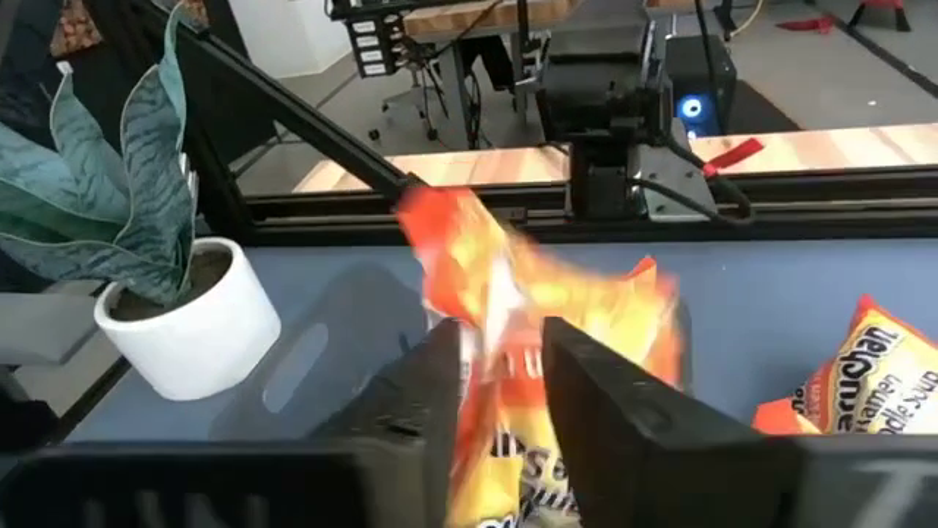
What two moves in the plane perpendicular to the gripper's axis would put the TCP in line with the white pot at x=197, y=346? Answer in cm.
left: 18.7 cm, then down: 10.2 cm
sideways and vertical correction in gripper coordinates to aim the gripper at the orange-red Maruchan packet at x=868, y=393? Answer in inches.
right: 6.6 in, then down: 2.8 in
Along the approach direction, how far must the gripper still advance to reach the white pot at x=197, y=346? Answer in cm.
approximately 17.5 cm
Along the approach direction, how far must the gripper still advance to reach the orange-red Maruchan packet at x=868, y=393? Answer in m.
approximately 0.080 m
